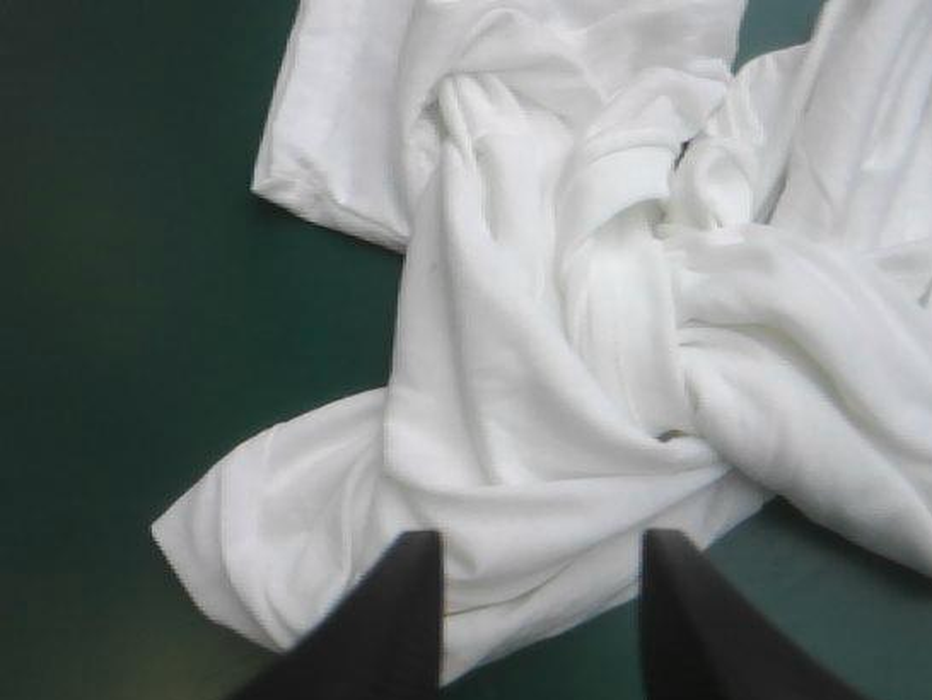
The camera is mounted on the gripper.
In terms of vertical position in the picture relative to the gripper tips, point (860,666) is further down.
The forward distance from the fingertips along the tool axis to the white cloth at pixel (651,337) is 4.8 in.
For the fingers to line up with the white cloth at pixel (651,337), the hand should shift 1.2 in to the right.
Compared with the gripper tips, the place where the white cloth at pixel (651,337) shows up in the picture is higher.
